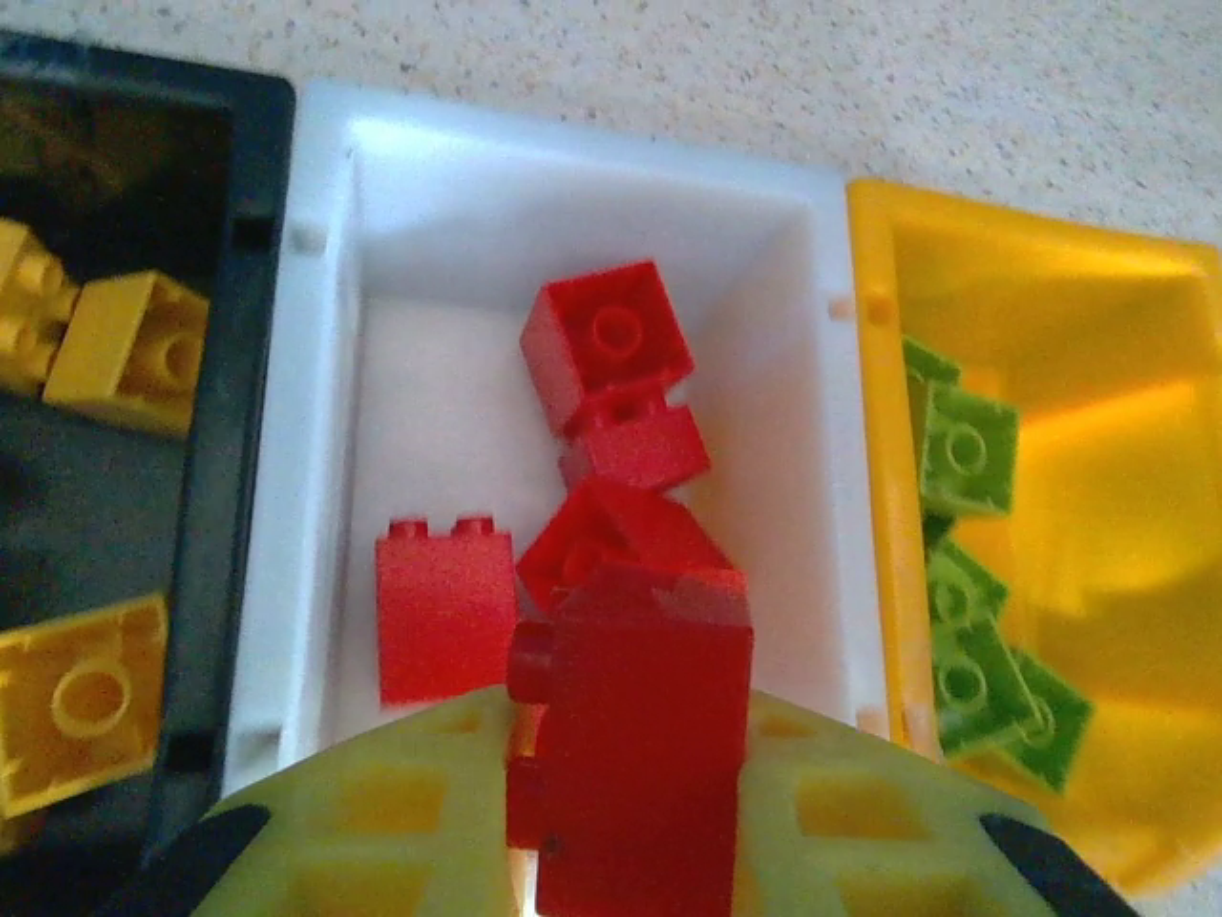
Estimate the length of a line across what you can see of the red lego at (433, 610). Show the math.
Physical size ≈ 3.1 cm
Edges: (378, 613), (515, 606)
Size in the image = √((515 − 378)² + (613 − 606)²) = 137 px
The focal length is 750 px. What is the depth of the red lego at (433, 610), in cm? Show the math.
Depth = focal length × physical size / size in the image = 750 × 3.1 / 137 = 17.0 cm
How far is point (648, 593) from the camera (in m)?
0.09
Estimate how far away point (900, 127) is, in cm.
29.0
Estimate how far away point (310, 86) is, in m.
0.14
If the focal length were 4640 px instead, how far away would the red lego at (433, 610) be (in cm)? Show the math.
Depth = focal length × physical size / size in the image = 4640 × 3.1 / 137 = 105.0 cm
